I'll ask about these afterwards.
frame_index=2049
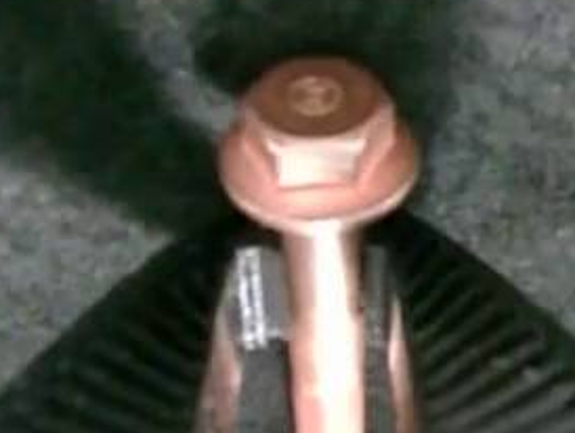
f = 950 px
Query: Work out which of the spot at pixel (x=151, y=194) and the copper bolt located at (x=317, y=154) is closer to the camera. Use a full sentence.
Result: In this photo, of the spot at pixel (x=151, y=194) and the copper bolt located at (x=317, y=154), the one closer to the camera is the copper bolt located at (x=317, y=154).
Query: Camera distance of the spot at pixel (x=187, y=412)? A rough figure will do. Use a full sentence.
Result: Measured from the camera, the spot at pixel (x=187, y=412) is 9 centimetres away.
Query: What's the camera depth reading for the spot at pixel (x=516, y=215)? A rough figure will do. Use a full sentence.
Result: Seen from the camera, the spot at pixel (x=516, y=215) lies at a depth of 13 centimetres.
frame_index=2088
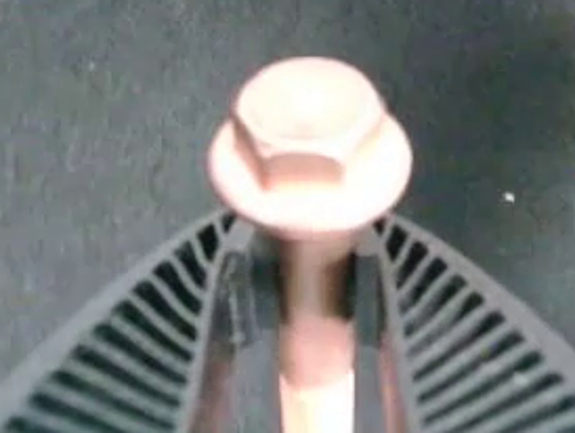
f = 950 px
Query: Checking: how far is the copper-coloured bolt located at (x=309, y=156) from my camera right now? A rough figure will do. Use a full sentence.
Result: In camera coordinates, the copper-coloured bolt located at (x=309, y=156) has a depth of 10 centimetres.
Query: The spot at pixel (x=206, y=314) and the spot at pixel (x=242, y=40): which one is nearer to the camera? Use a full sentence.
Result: In the depth comparison of the spot at pixel (x=206, y=314) and the spot at pixel (x=242, y=40), the closer one is the spot at pixel (x=206, y=314).
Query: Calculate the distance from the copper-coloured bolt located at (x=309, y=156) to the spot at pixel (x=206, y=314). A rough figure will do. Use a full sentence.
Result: The distance separating the copper-coloured bolt located at (x=309, y=156) and the spot at pixel (x=206, y=314) is roughly 2 centimetres.
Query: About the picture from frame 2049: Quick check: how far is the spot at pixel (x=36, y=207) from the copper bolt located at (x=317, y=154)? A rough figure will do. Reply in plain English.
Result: Straight-line distance, the spot at pixel (x=36, y=207) to the copper bolt located at (x=317, y=154): 4 centimetres.
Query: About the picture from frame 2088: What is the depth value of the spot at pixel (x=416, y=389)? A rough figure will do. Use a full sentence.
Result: From where the picture was taken, the spot at pixel (x=416, y=389) is about 10 centimetres away.
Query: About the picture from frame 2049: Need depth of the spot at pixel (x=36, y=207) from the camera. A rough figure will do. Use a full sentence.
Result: The range from the camera to the spot at pixel (x=36, y=207) is 13 centimetres.
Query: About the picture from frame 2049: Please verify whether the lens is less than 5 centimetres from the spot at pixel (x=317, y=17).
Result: no
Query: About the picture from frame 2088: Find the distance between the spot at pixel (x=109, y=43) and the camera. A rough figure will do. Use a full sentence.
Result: The spot at pixel (x=109, y=43) has a depth from the camera of 29 centimetres.
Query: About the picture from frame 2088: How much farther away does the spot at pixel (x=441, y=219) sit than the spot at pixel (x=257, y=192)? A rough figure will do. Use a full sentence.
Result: The spot at pixel (x=441, y=219) sits deeper in the scene than the spot at pixel (x=257, y=192), by 19 centimetres.
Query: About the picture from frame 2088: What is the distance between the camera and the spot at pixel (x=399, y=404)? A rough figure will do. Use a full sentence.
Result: The distance from the camera to the spot at pixel (x=399, y=404) is 10 centimetres.
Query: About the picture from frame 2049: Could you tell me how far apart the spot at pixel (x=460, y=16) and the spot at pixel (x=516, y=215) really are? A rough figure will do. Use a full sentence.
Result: Between the spot at pixel (x=460, y=16) and the spot at pixel (x=516, y=215), the distance is 3 centimetres.
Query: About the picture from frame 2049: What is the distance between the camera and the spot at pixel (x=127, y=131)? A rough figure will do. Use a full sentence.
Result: In camera coordinates, the spot at pixel (x=127, y=131) has a depth of 12 centimetres.
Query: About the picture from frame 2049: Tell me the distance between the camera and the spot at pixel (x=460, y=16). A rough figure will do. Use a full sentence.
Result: The distance between the camera and the spot at pixel (x=460, y=16) comes out to 11 centimetres.
